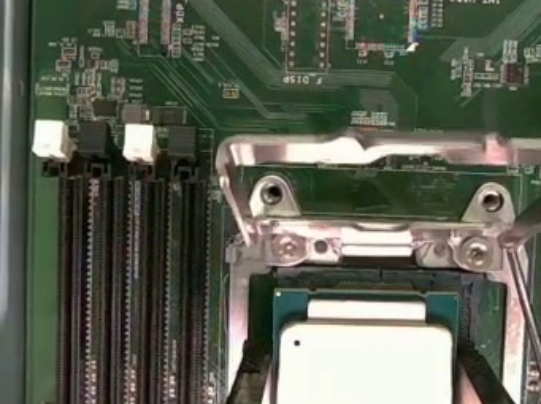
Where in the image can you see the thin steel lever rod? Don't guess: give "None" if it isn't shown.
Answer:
<530, 319>
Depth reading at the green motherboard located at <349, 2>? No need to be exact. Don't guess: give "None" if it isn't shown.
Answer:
0.16 metres.
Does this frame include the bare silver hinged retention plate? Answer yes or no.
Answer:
Yes.
